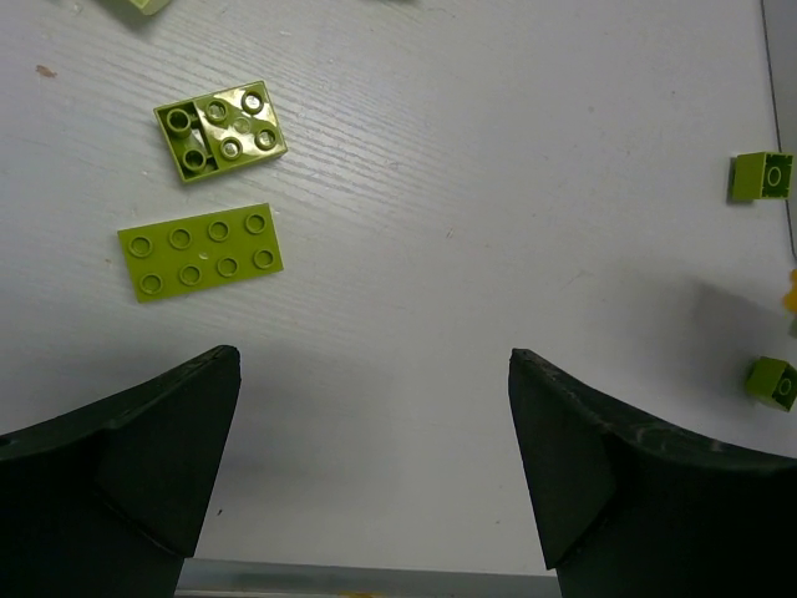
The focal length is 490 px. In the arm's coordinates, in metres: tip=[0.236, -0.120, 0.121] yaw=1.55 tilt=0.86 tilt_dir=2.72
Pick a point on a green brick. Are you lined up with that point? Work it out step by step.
Green brick: pixel (762, 175)
Spot straight below the gripper: (291, 313)
Gap right in the image ≈ 0.315 m
Gap up in the image ≈ 0.083 m
Image right, in the arm's axes = (cos(yaw), sin(yaw)) = (cos(1.55), sin(1.55)) = (0.021, 1.000)
Image up, in the arm's axes = (-sin(yaw), cos(yaw)) = (-1.000, 0.021)
Move = gap right × image right + gap up × image up = 0.315 × (0.021, 1.000) + 0.083 × (-1.000, 0.021) = (-0.076, 0.317) m
New position = tip + move = (0.236, -0.120) + (-0.076, 0.317) = (0.160, 0.197) m
Distance to move = √((-0.076)² + 0.317²) = 0.326 m
Lined up (within 0.02 m)? 0.326 ≥ 0.02, so no
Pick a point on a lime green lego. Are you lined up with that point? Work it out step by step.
Lime green lego: pixel (212, 249)
Spot straight below the gripper: (291, 313)
Gap right in the image ≈ -0.038 m
Gap up in the image ≈ 0.033 m
Image right, in the arm's axes = (cos(yaw), sin(yaw)) = (cos(1.55), sin(1.55)) = (0.021, 1.000)
Image up, in the arm's axes = (-sin(yaw), cos(yaw)) = (-1.000, 0.021)
Move = gap right × image right + gap up × image up = -0.038 × (0.021, 1.000) + 0.033 × (-1.000, 0.021) = (-0.034, -0.037) m
New position = tip + move = (0.236, -0.120) + (-0.034, -0.037) = (0.202, -0.157) m
Distance to move = √((-0.034)² + (-0.037)²) = 0.050 m
Lined up (within 0.02 m)? 0.050 ≥ 0.02, so no
